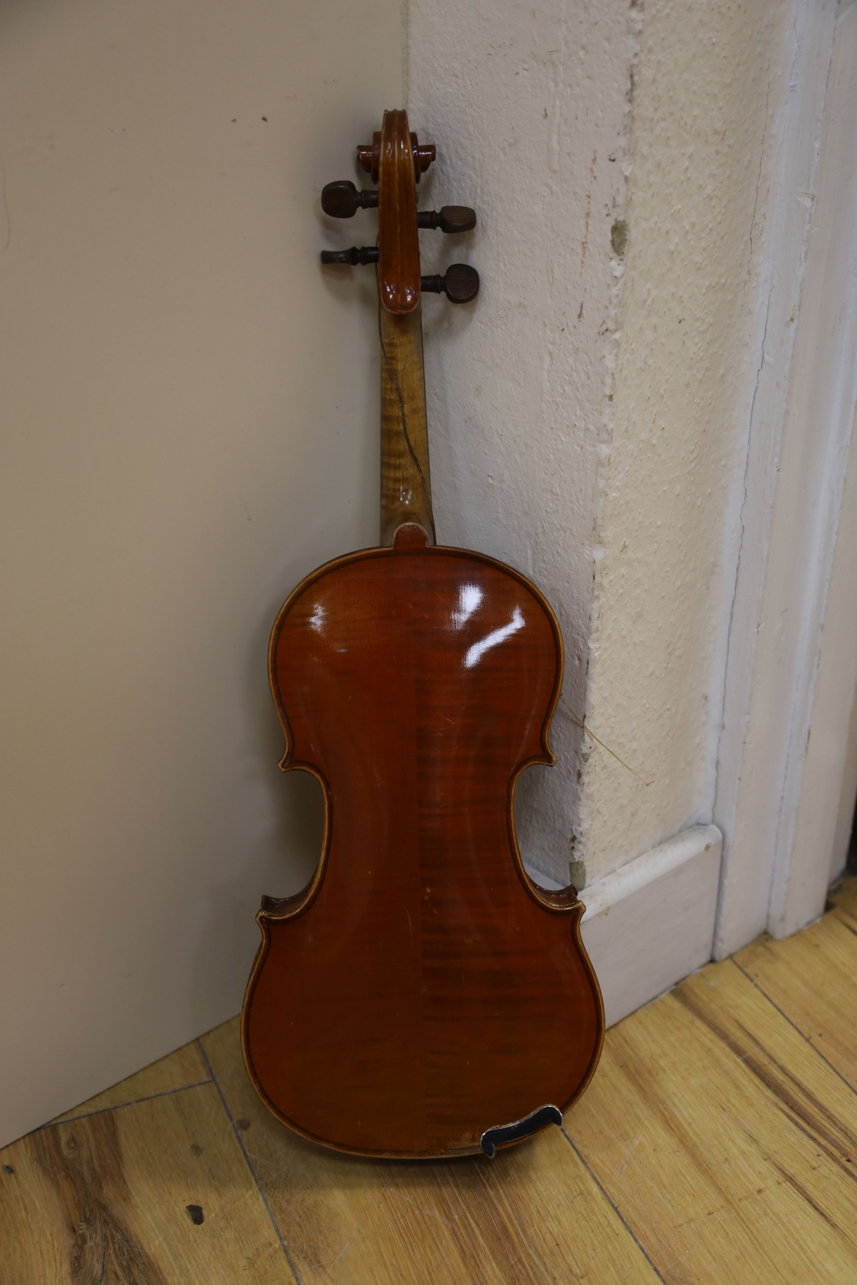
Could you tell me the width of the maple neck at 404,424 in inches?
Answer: 1.0 inches
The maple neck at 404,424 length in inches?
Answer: 5.4 inches
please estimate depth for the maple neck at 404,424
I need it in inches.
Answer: 34.9 inches
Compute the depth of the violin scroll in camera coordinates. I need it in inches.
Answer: 32.9 inches
